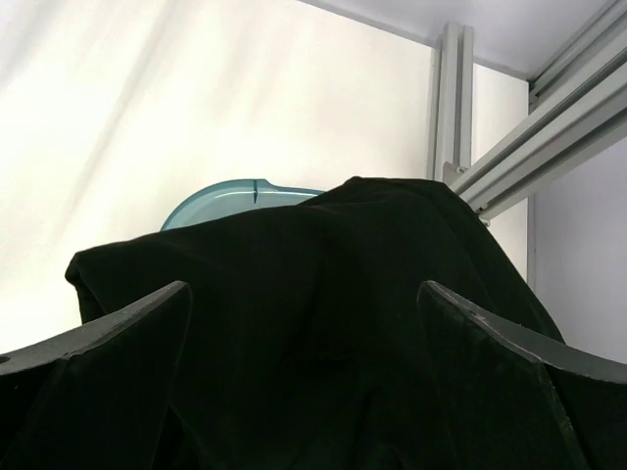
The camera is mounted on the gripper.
**depth of the frame post near (449, 108)
Report lengths in cm. Don't guess: give "missing" if it isn't shown.**
Maybe 48 centimetres.

**How far is it from the spot at pixel (61, 169) over to the spot at pixel (605, 247) in cm?**
About 59 centimetres apart.

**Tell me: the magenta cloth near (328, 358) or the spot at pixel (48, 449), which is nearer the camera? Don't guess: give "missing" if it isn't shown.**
missing

**At which pixel can you see the teal basin, and how far away, in cm? Don't guess: give "missing" if it isn't shown.**
(220, 196), 33 centimetres

